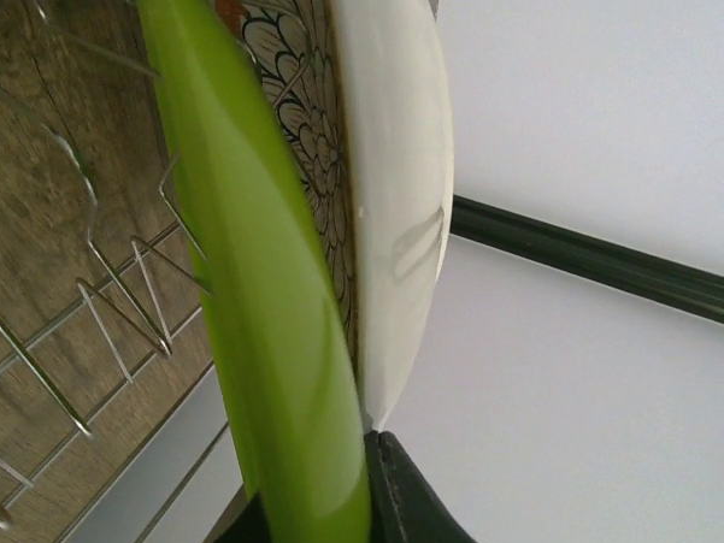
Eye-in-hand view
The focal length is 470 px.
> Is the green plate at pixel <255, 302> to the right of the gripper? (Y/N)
N.
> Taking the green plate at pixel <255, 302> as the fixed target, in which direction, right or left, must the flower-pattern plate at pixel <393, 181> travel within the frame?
Left.
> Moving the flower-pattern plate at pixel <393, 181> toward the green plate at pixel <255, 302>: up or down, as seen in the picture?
Down.
